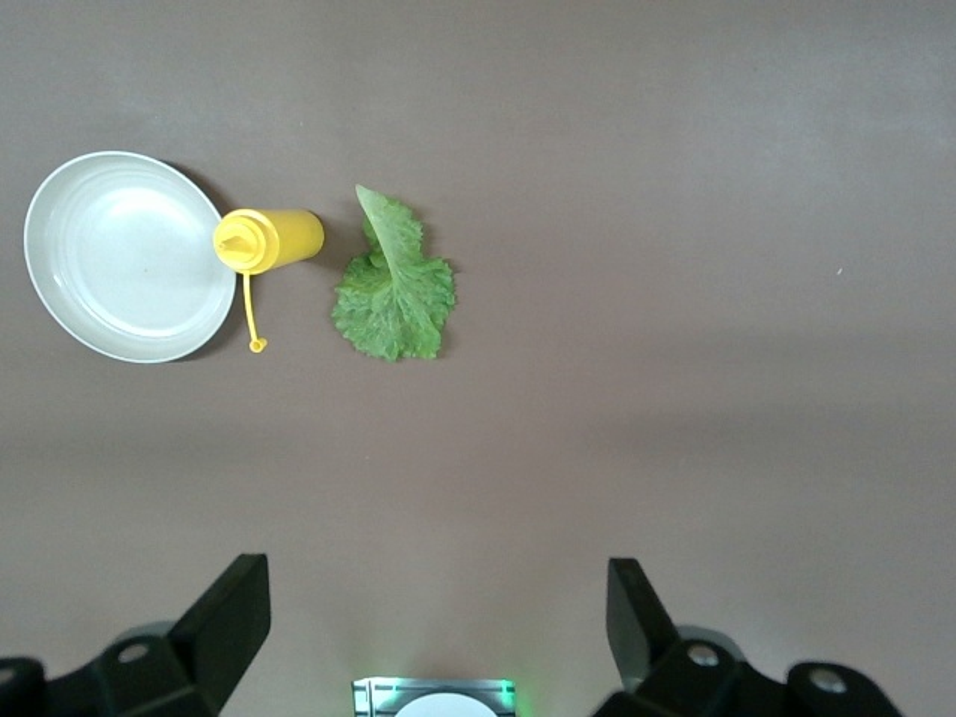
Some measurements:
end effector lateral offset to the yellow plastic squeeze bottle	148 millimeters to the left
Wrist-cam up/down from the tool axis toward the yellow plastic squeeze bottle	up
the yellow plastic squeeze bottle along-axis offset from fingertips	262 millimeters
